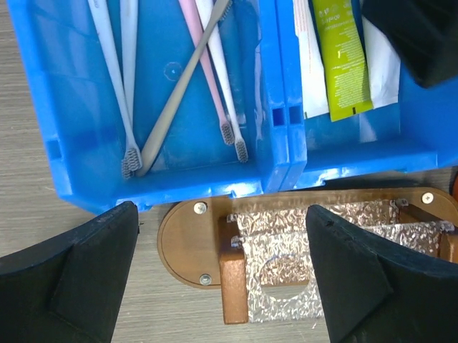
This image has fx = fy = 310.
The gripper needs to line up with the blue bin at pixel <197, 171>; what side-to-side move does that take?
Left 1.0 in.
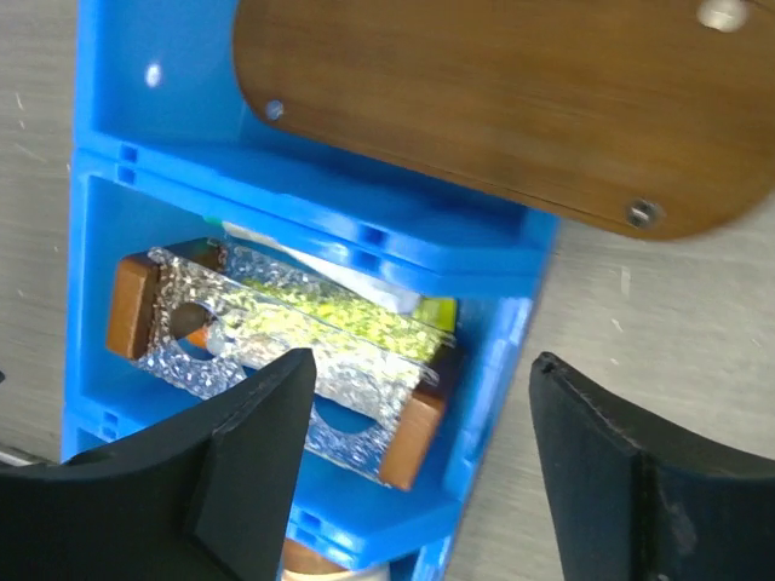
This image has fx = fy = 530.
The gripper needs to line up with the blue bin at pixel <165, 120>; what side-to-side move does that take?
Left 5.6 in.
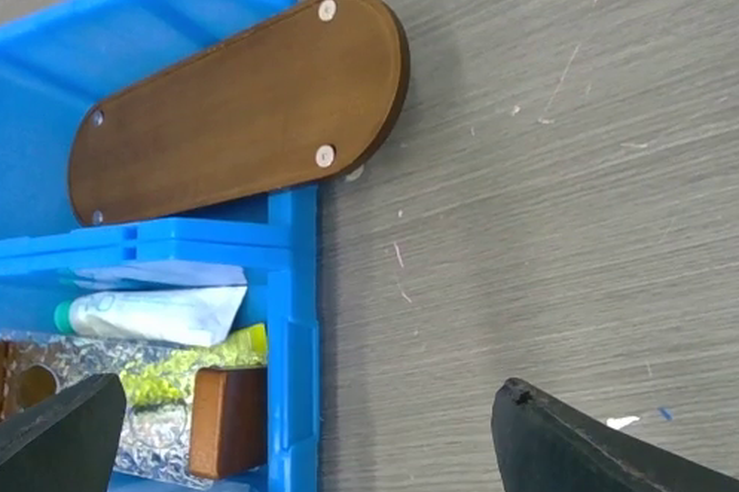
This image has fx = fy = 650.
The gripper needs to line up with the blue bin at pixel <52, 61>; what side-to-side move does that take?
Left 6.9 in.
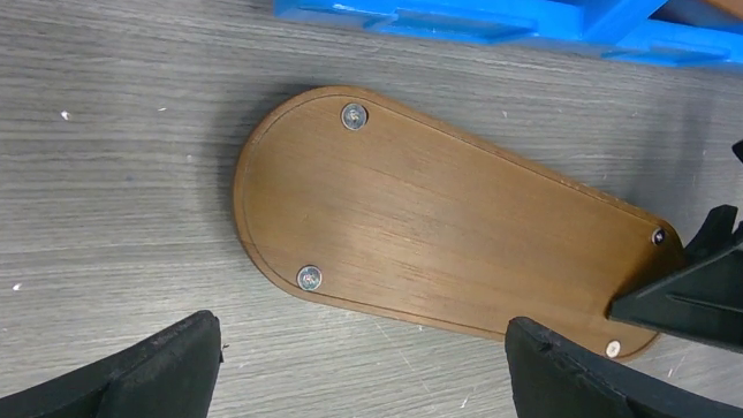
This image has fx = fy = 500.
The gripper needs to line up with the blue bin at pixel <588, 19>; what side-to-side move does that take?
Right 4.1 in.
